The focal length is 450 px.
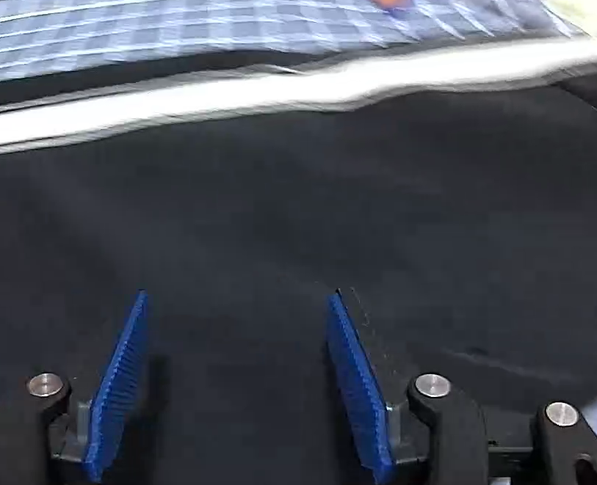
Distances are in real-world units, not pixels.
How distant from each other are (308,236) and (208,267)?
0.045 meters

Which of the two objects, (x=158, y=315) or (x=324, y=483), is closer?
(x=324, y=483)

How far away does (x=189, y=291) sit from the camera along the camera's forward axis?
0.173m

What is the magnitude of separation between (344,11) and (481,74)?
18.3 cm

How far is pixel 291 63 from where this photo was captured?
283 millimetres

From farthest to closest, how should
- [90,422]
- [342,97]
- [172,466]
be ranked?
[342,97]
[172,466]
[90,422]

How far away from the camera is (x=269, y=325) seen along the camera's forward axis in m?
0.167

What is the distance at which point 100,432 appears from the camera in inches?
2.70

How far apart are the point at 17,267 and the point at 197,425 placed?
0.106m

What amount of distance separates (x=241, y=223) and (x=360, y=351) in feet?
0.360

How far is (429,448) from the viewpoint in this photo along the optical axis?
70 mm

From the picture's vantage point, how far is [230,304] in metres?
0.171

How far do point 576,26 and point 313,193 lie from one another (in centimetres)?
35.8

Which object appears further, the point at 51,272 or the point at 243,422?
the point at 51,272

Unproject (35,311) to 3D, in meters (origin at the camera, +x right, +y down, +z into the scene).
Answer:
(-0.105, 0.031, 0.160)

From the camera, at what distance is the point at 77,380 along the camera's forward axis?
0.078 m

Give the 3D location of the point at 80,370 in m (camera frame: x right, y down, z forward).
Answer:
(-0.042, 0.027, 0.081)

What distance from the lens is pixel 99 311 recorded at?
164 mm

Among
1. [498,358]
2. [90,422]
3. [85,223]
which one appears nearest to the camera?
[90,422]

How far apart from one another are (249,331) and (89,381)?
90mm

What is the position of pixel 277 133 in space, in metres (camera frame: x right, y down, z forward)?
(-0.010, -0.056, 0.229)

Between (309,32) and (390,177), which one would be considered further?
(309,32)

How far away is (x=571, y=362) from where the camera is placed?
0.160 meters
